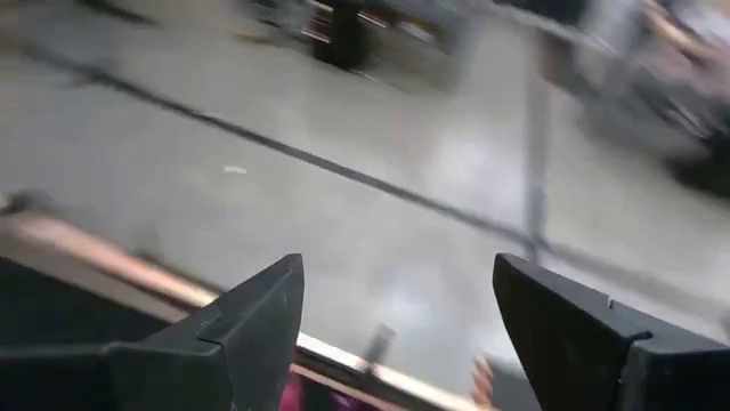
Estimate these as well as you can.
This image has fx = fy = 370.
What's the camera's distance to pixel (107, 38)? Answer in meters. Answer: Maybe 2.511 meters.
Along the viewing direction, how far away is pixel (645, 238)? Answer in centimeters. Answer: 223.9 centimeters.
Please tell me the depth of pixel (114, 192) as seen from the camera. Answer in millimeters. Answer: I'd estimate 1689 millimeters.
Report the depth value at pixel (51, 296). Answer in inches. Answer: It's about 20.2 inches away.
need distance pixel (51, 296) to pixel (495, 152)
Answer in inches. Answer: I'd say 97.0 inches.
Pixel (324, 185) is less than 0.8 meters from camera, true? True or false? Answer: false
